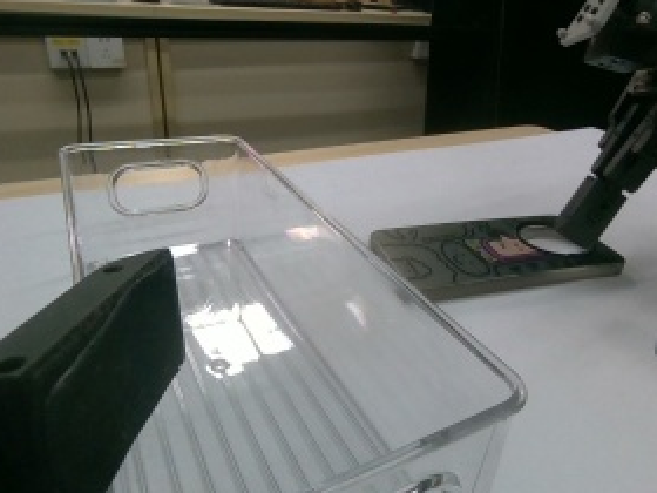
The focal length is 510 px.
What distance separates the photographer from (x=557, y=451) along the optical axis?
203 millimetres

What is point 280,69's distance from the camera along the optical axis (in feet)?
5.556

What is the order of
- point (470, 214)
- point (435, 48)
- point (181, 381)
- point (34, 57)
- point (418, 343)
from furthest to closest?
point (435, 48)
point (34, 57)
point (470, 214)
point (181, 381)
point (418, 343)

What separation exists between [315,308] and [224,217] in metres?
0.120

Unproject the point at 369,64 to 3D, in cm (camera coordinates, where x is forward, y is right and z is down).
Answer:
(187.4, 15.5, -67.8)

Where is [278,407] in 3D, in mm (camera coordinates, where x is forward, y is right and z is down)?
(224, -21, 70)

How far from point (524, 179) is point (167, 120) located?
1.294 meters

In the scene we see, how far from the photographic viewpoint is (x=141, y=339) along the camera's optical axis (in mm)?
82

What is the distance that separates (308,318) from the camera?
10.39 inches

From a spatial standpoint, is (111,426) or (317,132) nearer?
(111,426)

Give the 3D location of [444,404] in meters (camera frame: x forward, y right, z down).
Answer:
(0.162, 0.038, 0.051)

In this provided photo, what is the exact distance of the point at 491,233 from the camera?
14.01 inches

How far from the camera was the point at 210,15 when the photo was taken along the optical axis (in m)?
1.273

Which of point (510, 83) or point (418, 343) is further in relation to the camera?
point (510, 83)

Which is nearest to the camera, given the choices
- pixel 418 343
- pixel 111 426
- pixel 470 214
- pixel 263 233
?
pixel 111 426

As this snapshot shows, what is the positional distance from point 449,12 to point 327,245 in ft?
4.704

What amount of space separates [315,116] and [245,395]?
1695mm

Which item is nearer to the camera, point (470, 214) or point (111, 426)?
point (111, 426)

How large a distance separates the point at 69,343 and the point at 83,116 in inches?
59.77

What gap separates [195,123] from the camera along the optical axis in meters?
1.612

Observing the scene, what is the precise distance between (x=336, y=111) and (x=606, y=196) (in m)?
1.662

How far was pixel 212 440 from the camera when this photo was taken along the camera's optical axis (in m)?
0.209

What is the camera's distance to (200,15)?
123.0 centimetres
